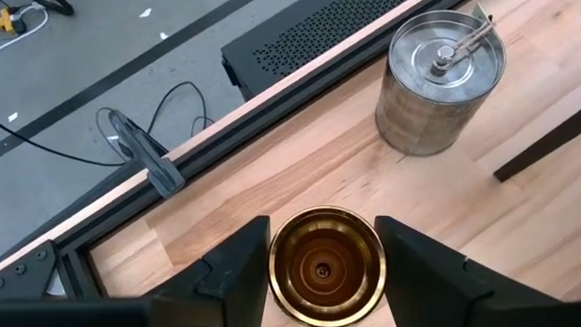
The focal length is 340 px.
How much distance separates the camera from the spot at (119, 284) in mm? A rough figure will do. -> About 293 millimetres.
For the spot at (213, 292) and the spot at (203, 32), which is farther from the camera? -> The spot at (203, 32).
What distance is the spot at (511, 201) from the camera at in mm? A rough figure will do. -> About 278 millimetres.
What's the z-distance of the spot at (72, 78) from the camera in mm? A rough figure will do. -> About 1476 millimetres.
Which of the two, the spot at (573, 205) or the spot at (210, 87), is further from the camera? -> The spot at (210, 87).
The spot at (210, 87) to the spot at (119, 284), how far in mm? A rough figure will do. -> About 1165 millimetres.
